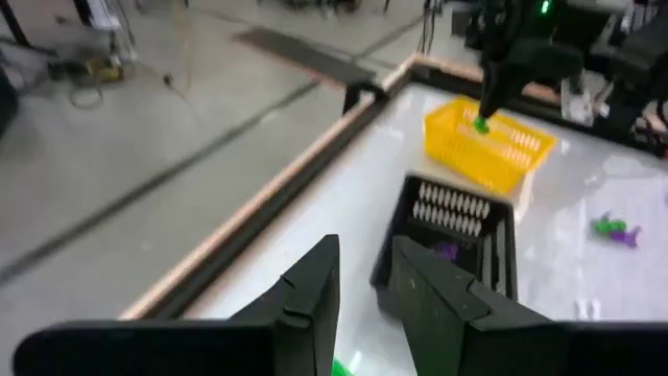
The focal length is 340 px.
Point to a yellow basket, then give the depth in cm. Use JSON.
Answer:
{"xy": [488, 154], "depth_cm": 41.2}

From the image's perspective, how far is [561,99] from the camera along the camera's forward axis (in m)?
0.64

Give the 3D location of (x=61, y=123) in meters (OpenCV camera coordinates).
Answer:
(-1.594, -0.389, 1.931)

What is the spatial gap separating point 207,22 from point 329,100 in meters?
1.94

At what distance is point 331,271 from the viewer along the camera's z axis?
0.08 m

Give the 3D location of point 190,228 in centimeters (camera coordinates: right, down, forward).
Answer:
(-62.4, 15.8, 143.6)

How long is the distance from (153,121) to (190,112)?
223mm

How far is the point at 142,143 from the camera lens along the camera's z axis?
6.096 feet

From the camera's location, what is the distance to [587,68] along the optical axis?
75.4 centimetres

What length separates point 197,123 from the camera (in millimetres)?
2045

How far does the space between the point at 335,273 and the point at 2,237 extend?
1817 mm

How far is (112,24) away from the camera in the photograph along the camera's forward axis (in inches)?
107.25

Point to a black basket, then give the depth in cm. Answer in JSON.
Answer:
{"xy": [450, 245], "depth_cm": 35.8}

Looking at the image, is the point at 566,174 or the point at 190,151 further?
the point at 190,151

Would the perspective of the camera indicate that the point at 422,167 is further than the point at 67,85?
No

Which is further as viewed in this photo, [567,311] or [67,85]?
[67,85]

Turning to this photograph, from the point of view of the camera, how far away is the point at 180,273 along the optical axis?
0.980 feet

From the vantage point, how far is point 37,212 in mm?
1432

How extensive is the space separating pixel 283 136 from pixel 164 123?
2.363 ft
